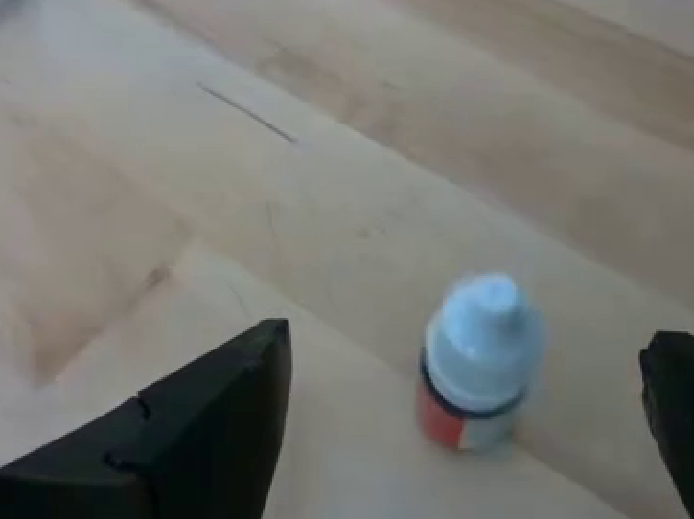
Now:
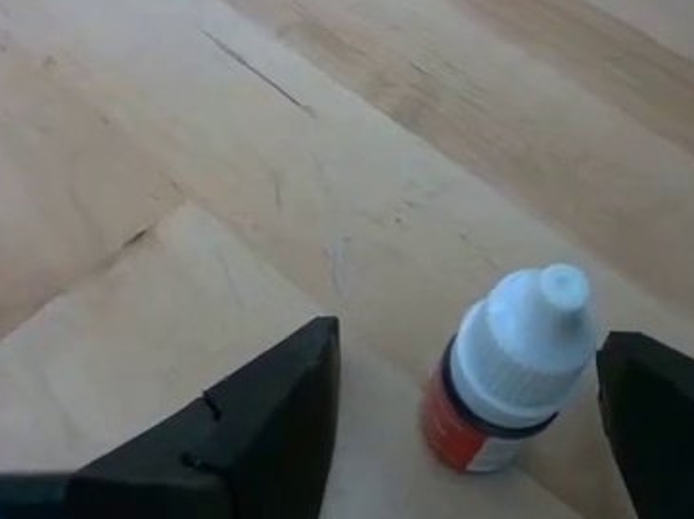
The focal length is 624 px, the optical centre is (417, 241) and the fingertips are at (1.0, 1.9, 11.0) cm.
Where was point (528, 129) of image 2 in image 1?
[497, 130]
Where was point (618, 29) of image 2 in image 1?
[580, 20]
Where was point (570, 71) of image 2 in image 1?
[535, 68]
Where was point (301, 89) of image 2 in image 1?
[284, 119]
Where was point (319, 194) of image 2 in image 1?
[309, 217]
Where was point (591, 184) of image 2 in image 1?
[561, 177]
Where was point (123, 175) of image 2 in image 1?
[140, 224]
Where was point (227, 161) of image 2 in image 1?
[226, 198]
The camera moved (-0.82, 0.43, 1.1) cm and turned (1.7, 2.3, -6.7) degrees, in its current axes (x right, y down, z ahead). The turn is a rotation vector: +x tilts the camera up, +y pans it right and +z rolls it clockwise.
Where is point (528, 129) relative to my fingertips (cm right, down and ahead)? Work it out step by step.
In image 1: (497, 130)
Lens distortion: small
Corrected for the turn = (497, 130) rotated by (-1.7, -2.3, 6.7) degrees = (483, 158)
Parallax in x = 483 − 528 = -45 px
Pixels from centre = 483 − 417 = 66 px
Depth = (focal length × move right − pixels from centre × move ahead) / parallax = (624 × (-0.82) − 66 × 1.1) / (-45) = (-511.68 − 72.6) / (-45) = -584.28 / (-45) = 13.0 cm
Right of the camera = (x − centre x) × depth / focal length = (528 − 417) × 13.0 / 624 = 2.3 cm
Down from the camera = (y − centre y) × depth / focal length = (129 − 241) × 13.0 / 624 = -2.3 cm
Offset = (right, down, depth) − fingertips = (2.3, -2.3, 13.0) − (1.0, 1.9, 11.0) = (1.3, -4.2, 2.0) cm
Between the fingers? no
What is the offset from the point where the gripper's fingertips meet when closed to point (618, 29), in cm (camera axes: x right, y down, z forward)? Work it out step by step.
In image 1: (580, 20)
Lens distortion: small
Corrected for the turn = (580, 20) rotated by (-1.7, -2.3, 6.7) degrees = (575, 61)
Parallax in x = 575 − 618 = -43 px
Pixels from centre = 575 − 417 = 158 px
Depth = (focal length × move right − pixels from centre × move ahead) / parallax = (624 × (-0.82) − 158 × 1.1) / (-43) = (-511.68 − 173.8) / (-43) = -685.48 / (-43) = 15.9 cm
Right of the camera = (x − centre x) × depth / focal length = (618 − 417) × 15.9 / 624 = 5.1 cm
Down from the camera = (y − centre y) × depth / focal length = (29 − 241) × 15.9 / 624 = -5.4 cm
Offset = (right, down, depth) − fingertips = (5.1, -5.4, 15.9) − (1.0, 1.9, 11.0) = (4.1, -7.3, 4.9) cm
Between the fingers? no
